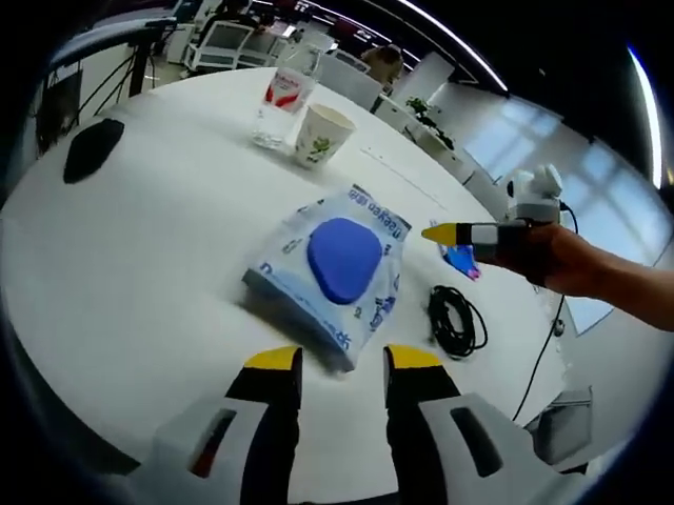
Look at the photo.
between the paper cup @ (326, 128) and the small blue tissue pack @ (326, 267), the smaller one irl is the paper cup.
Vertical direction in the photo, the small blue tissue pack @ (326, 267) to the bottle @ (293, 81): up.
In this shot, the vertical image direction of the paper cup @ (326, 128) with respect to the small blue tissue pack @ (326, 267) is up.
